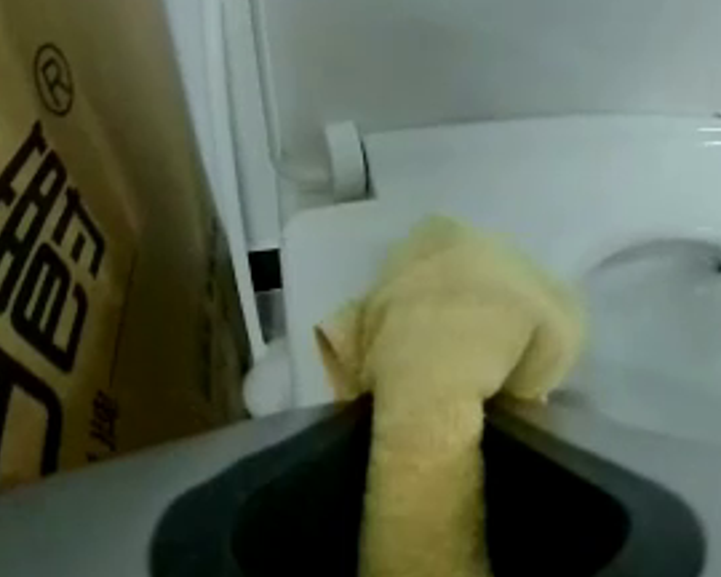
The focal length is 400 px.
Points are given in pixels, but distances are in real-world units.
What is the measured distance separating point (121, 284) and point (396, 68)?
0.604ft

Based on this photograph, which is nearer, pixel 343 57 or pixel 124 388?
pixel 343 57

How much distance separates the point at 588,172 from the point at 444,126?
0.255 feet

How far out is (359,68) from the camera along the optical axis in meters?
0.15

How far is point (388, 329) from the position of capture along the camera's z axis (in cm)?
10.5

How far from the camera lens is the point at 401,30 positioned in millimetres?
138

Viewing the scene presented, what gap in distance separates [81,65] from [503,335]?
8.99 inches

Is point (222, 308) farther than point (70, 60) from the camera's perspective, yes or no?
Yes

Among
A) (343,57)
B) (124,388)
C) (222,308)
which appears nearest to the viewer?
(343,57)

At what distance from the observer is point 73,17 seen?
0.500 feet

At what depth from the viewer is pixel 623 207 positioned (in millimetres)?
170

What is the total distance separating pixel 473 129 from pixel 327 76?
77 millimetres

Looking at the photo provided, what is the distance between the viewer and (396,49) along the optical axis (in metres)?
0.14

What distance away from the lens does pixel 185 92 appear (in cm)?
36.9

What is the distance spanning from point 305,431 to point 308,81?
0.13m

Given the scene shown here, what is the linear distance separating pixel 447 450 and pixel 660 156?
212 millimetres

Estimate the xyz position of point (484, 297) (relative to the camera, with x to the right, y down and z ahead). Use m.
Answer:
(0.032, 0.003, 0.102)

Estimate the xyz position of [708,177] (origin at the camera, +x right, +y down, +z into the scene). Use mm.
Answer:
(208, -57, 182)

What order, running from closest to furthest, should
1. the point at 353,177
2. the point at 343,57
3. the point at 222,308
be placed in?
the point at 343,57, the point at 353,177, the point at 222,308

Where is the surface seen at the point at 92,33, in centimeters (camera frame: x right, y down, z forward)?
(-15.2, -12.9, 17.3)

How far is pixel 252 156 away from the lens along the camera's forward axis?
44.1 centimetres

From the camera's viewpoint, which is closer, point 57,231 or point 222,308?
point 57,231

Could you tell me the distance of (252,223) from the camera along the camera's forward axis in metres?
0.52
